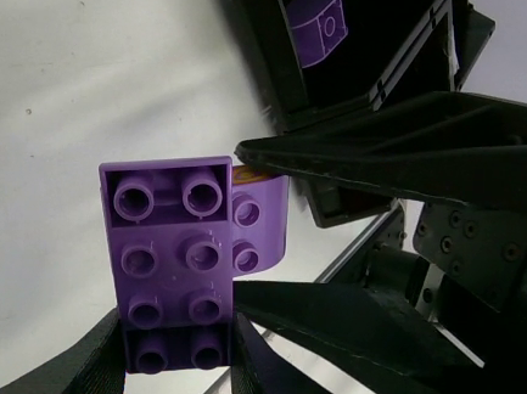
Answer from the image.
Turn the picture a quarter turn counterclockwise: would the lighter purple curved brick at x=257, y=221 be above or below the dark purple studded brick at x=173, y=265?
above
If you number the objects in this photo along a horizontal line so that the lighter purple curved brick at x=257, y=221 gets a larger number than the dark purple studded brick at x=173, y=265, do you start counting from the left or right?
left
